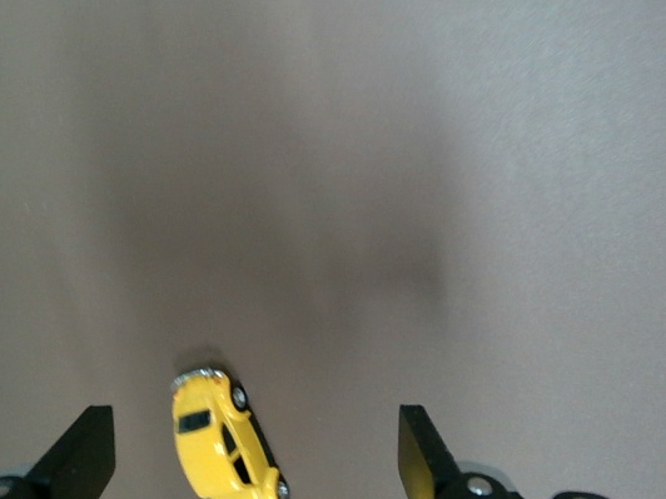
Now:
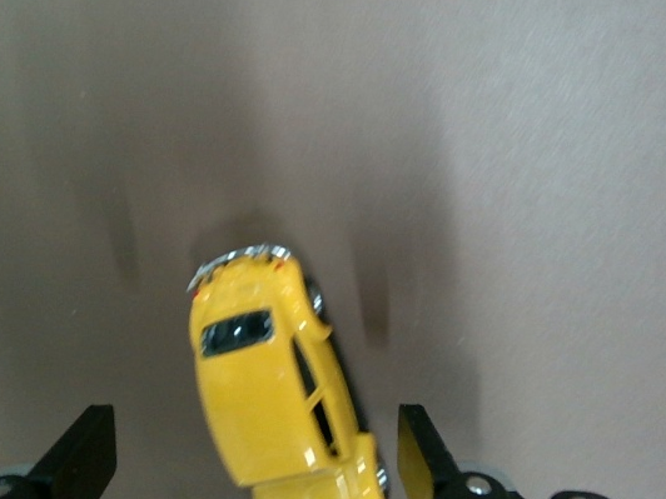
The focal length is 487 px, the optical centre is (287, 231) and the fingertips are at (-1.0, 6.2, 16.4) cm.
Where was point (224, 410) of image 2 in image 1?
[190, 463]
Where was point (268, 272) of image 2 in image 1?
[211, 386]
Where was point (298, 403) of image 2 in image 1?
[225, 459]
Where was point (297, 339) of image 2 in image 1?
[225, 424]
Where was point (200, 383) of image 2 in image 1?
[178, 446]
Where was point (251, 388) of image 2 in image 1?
[201, 452]
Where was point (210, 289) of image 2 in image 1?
[182, 393]
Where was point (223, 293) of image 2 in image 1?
[188, 397]
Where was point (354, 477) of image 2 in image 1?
[262, 493]
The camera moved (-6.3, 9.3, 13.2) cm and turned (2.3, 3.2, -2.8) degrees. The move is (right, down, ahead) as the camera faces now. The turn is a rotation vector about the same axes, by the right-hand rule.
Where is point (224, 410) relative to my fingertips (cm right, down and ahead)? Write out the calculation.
In image 1: (190, 463)
Lens distortion: small
Without the rotation = (190, 463) rotated by (-2.3, -3.2, 2.8) degrees = (147, 485)
Disparity in x = 147 - 224 = -77 px
Pixels from centre = 147 - 287 = -140 px
Depth = (focal length * move right - pixels from centre * move ahead) / disparity = (487 * (-6.3) - (-140) * 13.2) / (-77) = (-3068.1 - (-1848)) / (-77) = -1220.1 / (-77) = 15.8 cm
Right of the camera = (x - centre x) * depth / focal length = (224 - 287) * 15.8 / 487 = -2.0 cm
Down from the camera = (y - centre y) * depth / focal length = (410 - 231) * 15.8 / 487 = 5.8 cm
Offset = (right, down, depth) - fingertips = (-2.0, 5.8, 15.8) - (-1.0, 6.2, 16.4) = (-1.0, -0.4, -0.6) cm
Between the fingers? yes
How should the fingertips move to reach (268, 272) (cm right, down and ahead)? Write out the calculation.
In image 1: (211, 386)
Lens distortion: small
Without the rotation = (211, 386) rotated by (-2.3, -3.2, 2.8) degrees = (173, 405)
Disparity in y = 405 - 272 = 133 px
Pixels from centre = 405 - 231 = 174 px
Depth = (focal length * move down - pixels from centre * move ahead) / disparity = (487 * 9.3 - 174 * 13.2) / 133 = (4529.1 - 2296.8) / 133 = 2232.3 / 133 = 16.8 cm
Right of the camera = (x - centre x) * depth / focal length = (268 - 287) * 16.8 / 487 = -0.7 cm
Down from the camera = (y - centre y) * depth / focal length = (272 - 231) * 16.8 / 487 = 1.4 cm
Offset = (right, down, depth) - fingertips = (-0.7, 1.4, 16.8) - (-1.0, 6.2, 16.4) = (0.3, -4.8, 0.4) cm
Between the fingers? no
